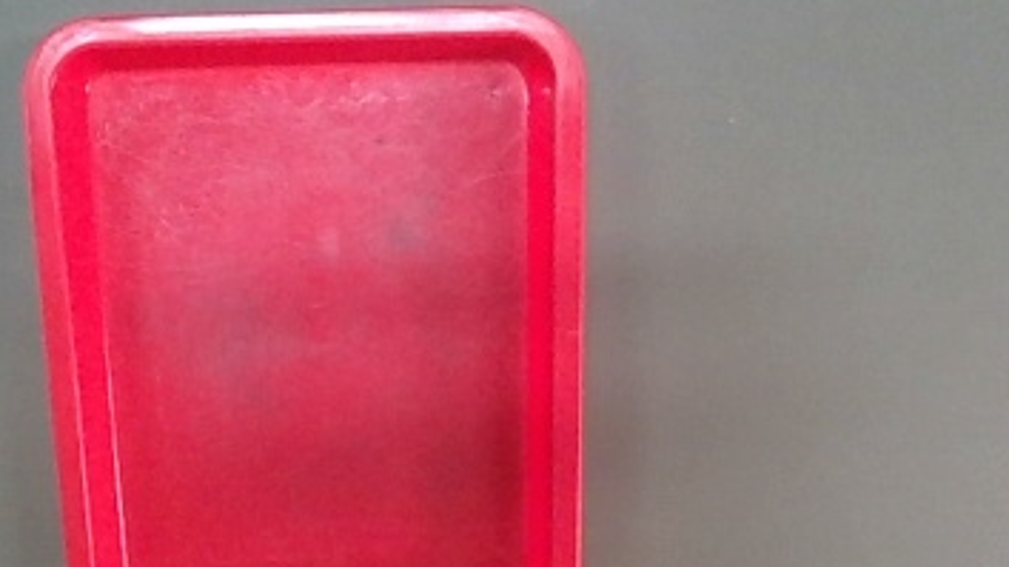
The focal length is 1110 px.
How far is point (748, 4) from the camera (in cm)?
53.8
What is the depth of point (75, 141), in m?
0.538
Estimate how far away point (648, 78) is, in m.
0.545
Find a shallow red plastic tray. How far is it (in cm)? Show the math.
Position in the image: (309, 217)
Endpoints: (46, 347), (578, 331)
Apparent size = √((578 − 46)² + (347 − 331)²) = 532 px
True size ≈ 26.3 cm
Distance = focal length × true size / apparent size = 1110 × 26.3 / 532 = 54.9 cm
